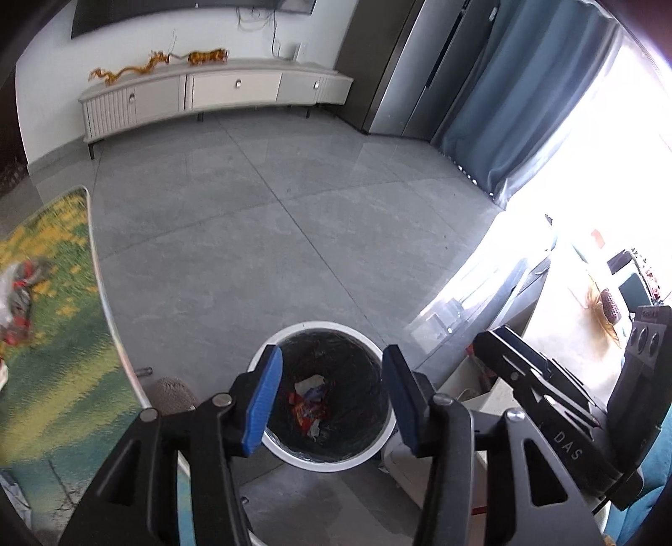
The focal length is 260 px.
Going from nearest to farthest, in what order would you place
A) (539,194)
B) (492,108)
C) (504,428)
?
(504,428)
(492,108)
(539,194)

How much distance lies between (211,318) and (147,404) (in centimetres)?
54.6

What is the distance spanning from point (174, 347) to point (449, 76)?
2435mm

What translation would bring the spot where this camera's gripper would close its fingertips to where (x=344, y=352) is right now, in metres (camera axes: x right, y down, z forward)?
(0.023, 0.095, 0.341)

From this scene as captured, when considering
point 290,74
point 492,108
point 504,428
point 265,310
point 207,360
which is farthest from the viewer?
point 492,108

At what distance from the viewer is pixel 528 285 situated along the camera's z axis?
81.7cm

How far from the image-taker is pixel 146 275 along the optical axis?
0.643 metres

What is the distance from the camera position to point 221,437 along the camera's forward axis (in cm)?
6.1

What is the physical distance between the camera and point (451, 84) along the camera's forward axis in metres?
1.510

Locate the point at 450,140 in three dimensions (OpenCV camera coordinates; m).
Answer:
(1.078, -1.296, 1.914)

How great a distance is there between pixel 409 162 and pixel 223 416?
74.30 inches

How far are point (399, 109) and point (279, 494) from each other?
2.217 m

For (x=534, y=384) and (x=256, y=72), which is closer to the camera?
(x=534, y=384)

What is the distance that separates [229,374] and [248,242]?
0.441 meters

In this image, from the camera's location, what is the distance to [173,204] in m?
0.829

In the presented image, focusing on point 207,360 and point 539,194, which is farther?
point 539,194

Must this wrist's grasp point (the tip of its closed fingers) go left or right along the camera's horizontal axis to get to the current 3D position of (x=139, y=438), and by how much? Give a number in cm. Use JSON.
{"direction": "left", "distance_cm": 6.0}

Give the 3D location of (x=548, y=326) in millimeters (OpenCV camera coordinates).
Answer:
(459, 93, 399)

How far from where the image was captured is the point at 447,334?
2.803 ft

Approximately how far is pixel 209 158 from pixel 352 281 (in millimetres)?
918

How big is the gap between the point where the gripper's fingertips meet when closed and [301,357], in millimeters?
383

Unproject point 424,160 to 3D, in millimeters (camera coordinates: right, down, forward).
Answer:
(724, -965, 1770)

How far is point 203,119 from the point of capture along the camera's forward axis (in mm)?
1281

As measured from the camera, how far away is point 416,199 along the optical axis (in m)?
1.320

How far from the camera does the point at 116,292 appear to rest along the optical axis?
1.893ft

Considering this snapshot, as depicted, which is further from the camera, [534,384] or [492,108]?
[492,108]

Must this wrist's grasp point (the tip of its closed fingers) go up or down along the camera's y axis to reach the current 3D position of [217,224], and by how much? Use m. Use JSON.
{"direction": "up", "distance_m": 0.242}
